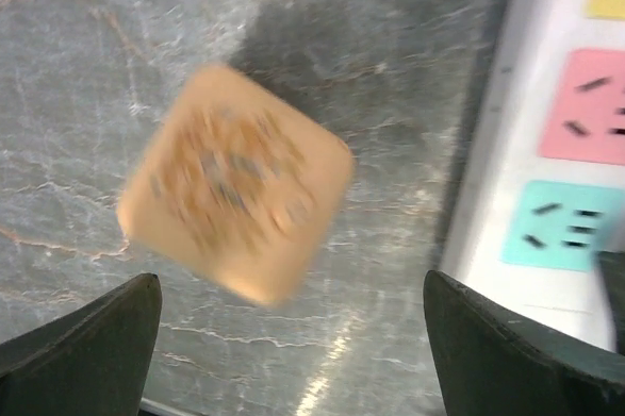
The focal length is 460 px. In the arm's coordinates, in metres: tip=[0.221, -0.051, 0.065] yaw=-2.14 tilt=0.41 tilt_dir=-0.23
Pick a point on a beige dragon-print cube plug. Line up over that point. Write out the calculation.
Beige dragon-print cube plug: pixel (236, 187)
Going straight down, the gripper lands at: (310, 204)
Gap right in the picture ≈ -0.015 m
Gap up in the picture ≈ 0.034 m
Picture right, in the arm's axes = (cos(yaw), sin(yaw)) = (cos(-2.14), sin(-2.14)) = (-0.539, -0.842)
Picture up, in the arm's axes = (-sin(yaw), cos(yaw)) = (0.842, -0.539)
Move = gap right · picture right + gap up · picture up = -0.015 · (-0.539, -0.842) + 0.034 · (0.842, -0.539) = (0.037, -0.006) m
New position = tip + move = (0.221, -0.051) + (0.037, -0.006) = (0.258, -0.057) m
Length of the move = √(0.037² + (-0.006)²) = 0.037 m
Lined up already (within 0.02 m)? 0.037 ≥ 0.02, so no
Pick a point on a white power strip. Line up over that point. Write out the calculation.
White power strip: pixel (603, 167)
Going straight down, the gripper lands at: (310, 204)
Gap right in the picture ≈ 0.098 m
Gap up in the picture ≈ 0.034 m
Picture right, in the arm's axes = (cos(yaw), sin(yaw)) = (cos(-2.14), sin(-2.14)) = (-0.539, -0.842)
Picture up, in the arm's axes = (-sin(yaw), cos(yaw)) = (0.842, -0.539)
Move = gap right · picture right + gap up · picture up = 0.098 · (-0.539, -0.842) + 0.034 · (0.842, -0.539) = (-0.024, -0.101) m
New position = tip + move = (0.221, -0.051) + (-0.024, -0.101) = (0.197, -0.152) m
Length of the move = √((-0.024)² + (-0.101)²) = 0.104 m
Lined up already (within 0.02 m)? 0.104 ≥ 0.02, so no
